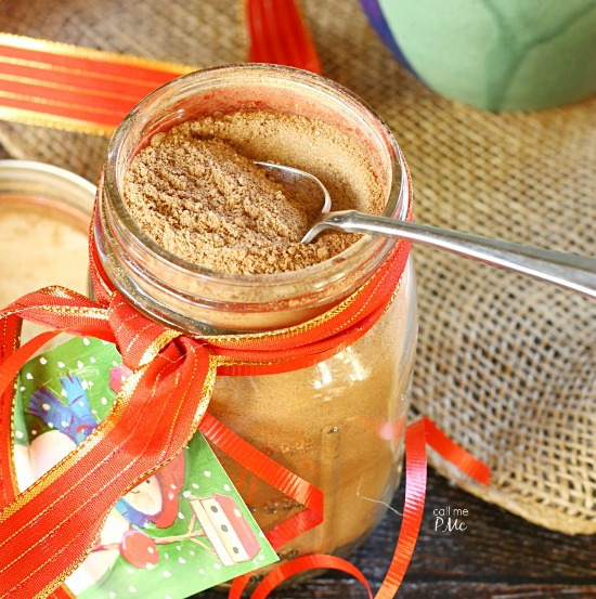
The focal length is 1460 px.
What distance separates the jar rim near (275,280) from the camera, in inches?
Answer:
14.2
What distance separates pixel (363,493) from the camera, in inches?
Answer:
17.6
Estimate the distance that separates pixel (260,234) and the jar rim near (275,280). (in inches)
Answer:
1.0
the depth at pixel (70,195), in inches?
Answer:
19.4
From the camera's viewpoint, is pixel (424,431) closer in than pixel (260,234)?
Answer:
no
